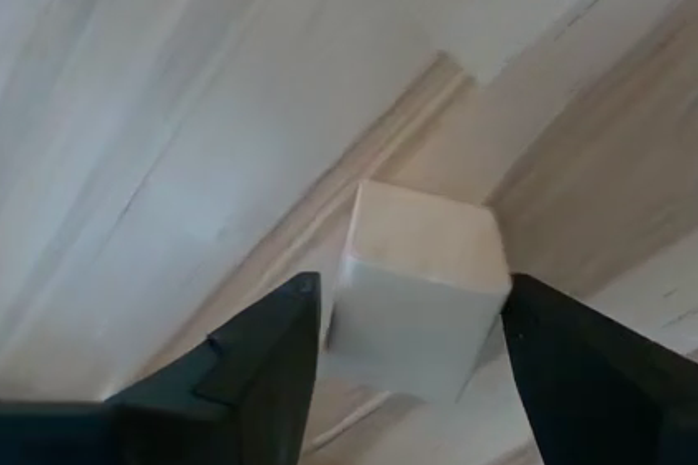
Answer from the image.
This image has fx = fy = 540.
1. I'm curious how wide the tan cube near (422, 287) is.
28 millimeters
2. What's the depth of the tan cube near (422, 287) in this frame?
94 millimeters
